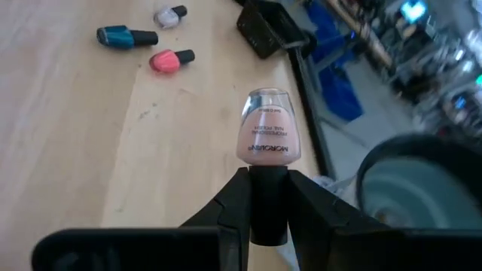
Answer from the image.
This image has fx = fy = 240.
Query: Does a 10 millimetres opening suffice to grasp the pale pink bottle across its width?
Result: no
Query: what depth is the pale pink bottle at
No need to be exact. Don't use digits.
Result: ninety-six millimetres
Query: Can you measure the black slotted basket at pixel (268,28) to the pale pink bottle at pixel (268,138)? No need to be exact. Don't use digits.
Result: three hundred seventy-three millimetres
